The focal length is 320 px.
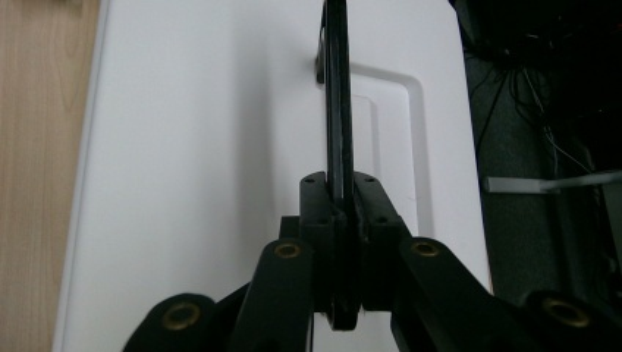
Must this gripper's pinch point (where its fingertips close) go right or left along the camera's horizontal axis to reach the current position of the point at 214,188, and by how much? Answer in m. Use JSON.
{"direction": "left", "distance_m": 0.101}

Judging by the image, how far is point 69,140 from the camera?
0.872ft

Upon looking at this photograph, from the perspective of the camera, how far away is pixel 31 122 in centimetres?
25.7

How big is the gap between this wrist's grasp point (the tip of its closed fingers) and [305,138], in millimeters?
245

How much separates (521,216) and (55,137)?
5.345 feet

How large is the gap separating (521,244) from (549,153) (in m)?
0.51

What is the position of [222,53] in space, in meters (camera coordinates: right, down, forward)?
(-0.091, -0.126, 0.328)

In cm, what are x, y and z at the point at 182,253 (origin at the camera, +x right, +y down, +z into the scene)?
(-11.6, 7.0, 28.8)

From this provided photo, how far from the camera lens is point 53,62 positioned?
0.27 meters

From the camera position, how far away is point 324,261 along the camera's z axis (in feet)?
0.26

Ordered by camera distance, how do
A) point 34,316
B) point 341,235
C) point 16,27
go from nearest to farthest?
point 341,235
point 34,316
point 16,27

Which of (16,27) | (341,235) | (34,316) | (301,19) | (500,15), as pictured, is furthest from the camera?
(500,15)

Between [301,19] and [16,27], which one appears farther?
[301,19]

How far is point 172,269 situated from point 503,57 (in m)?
1.63

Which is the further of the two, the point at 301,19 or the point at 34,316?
the point at 301,19

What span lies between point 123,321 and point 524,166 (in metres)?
1.66

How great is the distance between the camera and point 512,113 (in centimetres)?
147.5

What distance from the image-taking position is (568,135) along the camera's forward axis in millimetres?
1638

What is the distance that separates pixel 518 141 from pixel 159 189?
1618mm

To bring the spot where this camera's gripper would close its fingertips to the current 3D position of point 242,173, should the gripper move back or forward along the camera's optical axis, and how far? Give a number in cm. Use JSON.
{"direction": "forward", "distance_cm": 20.7}

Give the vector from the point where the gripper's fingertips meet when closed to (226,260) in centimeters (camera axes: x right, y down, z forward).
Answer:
(-8.8, 7.4, 18.9)

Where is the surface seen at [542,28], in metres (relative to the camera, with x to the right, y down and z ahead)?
(1.000, -0.636, 1.366)

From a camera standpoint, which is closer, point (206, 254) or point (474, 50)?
point (206, 254)

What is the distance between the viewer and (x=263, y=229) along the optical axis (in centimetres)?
32.0

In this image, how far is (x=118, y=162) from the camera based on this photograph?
0.910 ft

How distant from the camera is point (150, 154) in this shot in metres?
0.29

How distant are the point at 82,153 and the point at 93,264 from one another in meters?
0.09
